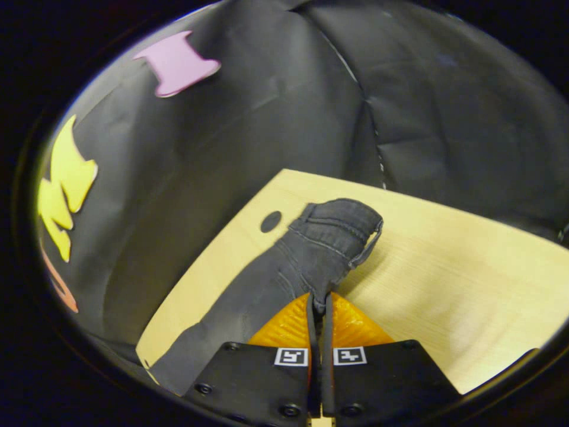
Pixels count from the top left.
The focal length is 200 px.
What's the distance to the surface at <217, 242> from the camera position (centimeters)? 45.2 cm
What's the distance to the surface at <403, 174> from the camera position (centimeters)? 67.5 cm
What's the distance to the surface at <359, 75> from the camera position (centimeters)? 47.0 cm
What's the distance to the surface at <186, 133> from the camera position (centimeters)? 38.7 cm
What's the distance to the surface at <335, 188> from the camera position (centimeters)? 33.3 cm
What's the distance to the surface at <218, 172> from the camera position (centimeters)? 47.0 cm
Is it more than 3 cm from the camera to the surface at <280, 340>? yes
